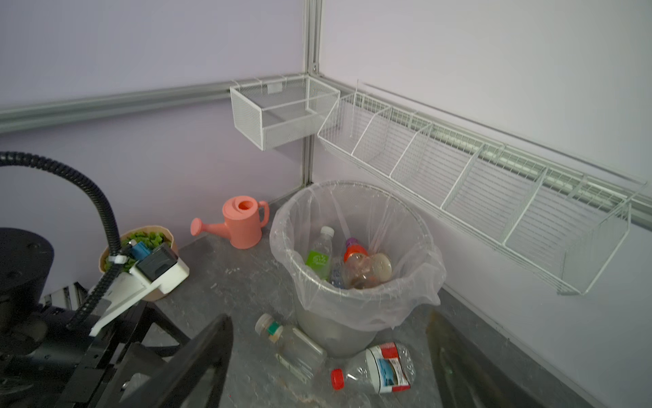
Operator: which direction does the purple-capped bottle @ (352, 249) need to go to line up with the gripper, right or left as seen in the picture?
Robot: left
Operator: If we drive the gripper forward 7 in, do the fingertips go past the point where they'd be even with the purple-capped bottle @ (352, 249)? Yes or no?
Robot: No
Operator: Is the white-capped bottle @ (319, 251) beyond a 10 in straight-line reach from the fingertips of the gripper? Yes or no?
Robot: Yes
